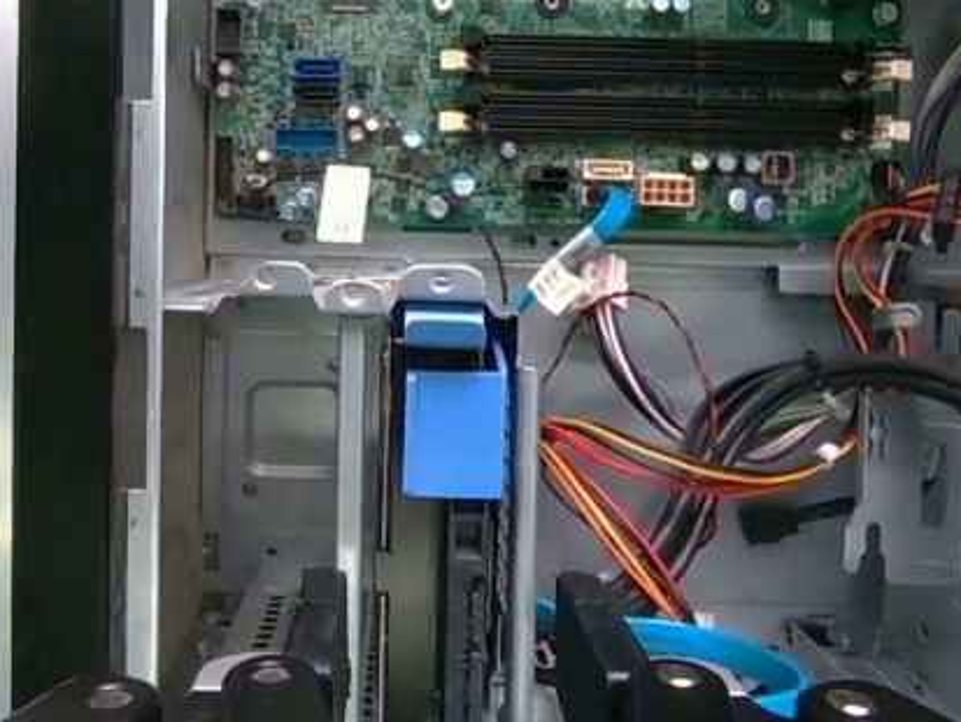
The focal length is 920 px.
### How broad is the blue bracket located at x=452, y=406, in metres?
0.021 m

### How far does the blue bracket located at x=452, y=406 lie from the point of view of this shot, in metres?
0.188 m

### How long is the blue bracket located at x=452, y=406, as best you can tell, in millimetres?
39 mm

